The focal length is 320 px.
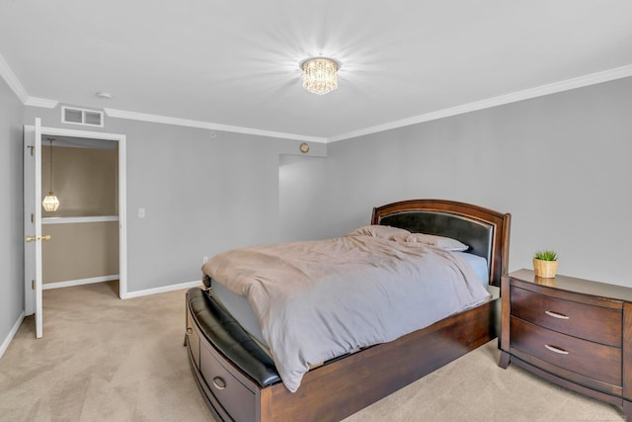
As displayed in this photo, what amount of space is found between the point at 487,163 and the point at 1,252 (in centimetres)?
461

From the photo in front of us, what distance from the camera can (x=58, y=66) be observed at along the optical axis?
2541mm

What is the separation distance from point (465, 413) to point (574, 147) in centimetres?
249

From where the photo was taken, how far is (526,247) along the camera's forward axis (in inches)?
125

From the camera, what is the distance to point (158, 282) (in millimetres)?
4176

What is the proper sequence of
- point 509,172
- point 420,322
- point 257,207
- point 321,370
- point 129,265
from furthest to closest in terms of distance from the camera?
1. point 257,207
2. point 129,265
3. point 509,172
4. point 420,322
5. point 321,370

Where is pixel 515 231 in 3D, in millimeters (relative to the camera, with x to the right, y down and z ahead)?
(2042, 212, 3238)

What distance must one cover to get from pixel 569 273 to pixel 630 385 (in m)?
1.24

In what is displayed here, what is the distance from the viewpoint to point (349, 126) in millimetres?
4680

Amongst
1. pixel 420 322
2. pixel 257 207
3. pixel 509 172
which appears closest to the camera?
pixel 420 322

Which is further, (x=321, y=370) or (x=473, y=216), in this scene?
(x=473, y=216)

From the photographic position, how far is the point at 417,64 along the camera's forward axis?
99.4 inches

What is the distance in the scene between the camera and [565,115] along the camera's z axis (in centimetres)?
293

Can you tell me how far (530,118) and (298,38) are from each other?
2489 mm

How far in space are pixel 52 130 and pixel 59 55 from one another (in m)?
1.51

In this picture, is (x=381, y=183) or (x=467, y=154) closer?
(x=467, y=154)

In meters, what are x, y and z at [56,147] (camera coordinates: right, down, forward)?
(-3.80, -0.93, 4.65)

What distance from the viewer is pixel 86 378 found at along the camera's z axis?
2236 mm

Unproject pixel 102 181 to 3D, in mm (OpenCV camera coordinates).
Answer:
(-3350, -464, 4969)

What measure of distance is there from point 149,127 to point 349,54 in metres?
2.91

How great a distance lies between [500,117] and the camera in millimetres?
3371

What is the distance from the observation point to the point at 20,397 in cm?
201

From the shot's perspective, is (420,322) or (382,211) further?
(382,211)
